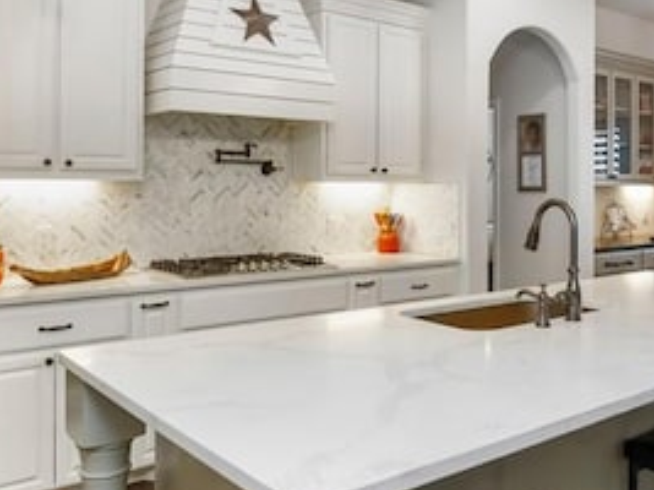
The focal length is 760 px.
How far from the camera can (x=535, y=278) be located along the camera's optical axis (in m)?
5.65

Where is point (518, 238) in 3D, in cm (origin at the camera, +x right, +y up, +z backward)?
(151, 5, -581)

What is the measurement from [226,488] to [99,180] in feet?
7.31

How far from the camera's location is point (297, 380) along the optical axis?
1.77 metres

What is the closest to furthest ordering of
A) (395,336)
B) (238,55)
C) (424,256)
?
(395,336) < (238,55) < (424,256)

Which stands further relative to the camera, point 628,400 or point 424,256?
point 424,256

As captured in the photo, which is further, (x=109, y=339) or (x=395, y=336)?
(x=109, y=339)

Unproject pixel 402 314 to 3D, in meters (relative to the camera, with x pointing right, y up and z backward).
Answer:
(0.26, -0.23, -2.55)

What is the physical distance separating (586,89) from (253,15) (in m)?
2.51

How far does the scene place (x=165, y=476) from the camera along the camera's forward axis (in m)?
2.18

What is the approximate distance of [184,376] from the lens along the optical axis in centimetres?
183

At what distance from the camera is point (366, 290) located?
13.7 ft

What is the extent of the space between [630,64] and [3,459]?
5.31 meters

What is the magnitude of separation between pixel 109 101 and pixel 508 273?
3518 mm

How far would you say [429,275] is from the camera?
4.44 meters

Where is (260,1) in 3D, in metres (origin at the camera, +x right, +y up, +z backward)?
(-0.33, 1.28, -3.92)

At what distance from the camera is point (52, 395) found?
10.9 ft

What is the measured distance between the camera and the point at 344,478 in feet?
4.02

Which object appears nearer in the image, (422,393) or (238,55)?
(422,393)

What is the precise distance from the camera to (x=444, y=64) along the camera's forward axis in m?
4.59

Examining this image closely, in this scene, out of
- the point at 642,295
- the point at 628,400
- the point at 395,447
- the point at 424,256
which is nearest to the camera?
the point at 395,447

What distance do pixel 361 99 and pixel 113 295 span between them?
1837 millimetres

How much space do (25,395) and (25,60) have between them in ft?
4.65
